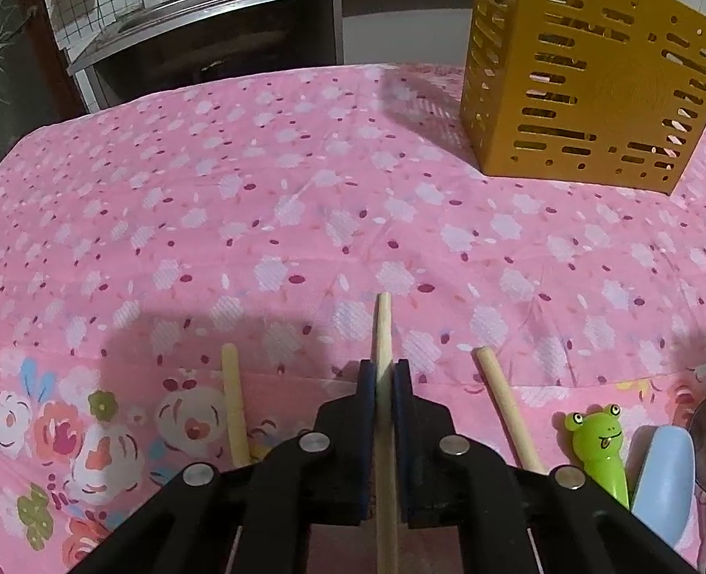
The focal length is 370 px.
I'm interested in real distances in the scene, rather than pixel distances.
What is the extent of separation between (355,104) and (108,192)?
183mm

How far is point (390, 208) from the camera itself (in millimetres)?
178

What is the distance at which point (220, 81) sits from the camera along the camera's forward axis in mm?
293

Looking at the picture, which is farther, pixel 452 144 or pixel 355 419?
pixel 452 144

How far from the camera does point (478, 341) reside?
5.29 inches

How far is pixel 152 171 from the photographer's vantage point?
0.214m

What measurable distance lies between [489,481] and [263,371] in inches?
3.68

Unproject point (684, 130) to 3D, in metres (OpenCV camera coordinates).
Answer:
(0.202, -0.098, 0.146)

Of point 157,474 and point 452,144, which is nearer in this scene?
point 157,474

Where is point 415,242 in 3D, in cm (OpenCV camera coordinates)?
(2.8, -2.0, 16.4)

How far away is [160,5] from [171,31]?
41.6 cm

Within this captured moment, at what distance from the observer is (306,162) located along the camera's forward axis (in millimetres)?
203

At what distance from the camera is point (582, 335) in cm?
13.1

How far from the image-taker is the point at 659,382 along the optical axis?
0.114 m

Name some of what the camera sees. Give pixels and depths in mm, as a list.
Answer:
- counter (324, 210): 178 mm
- yellow slotted utensil holder (589, 96): 145 mm
- green frog-headed utensil (601, 440): 95 mm
- pale blue spoon (665, 476): 87 mm

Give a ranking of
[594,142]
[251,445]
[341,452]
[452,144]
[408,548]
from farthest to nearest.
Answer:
[452,144]
[594,142]
[251,445]
[408,548]
[341,452]

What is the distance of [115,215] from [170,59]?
74.9cm

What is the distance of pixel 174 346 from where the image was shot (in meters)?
0.139
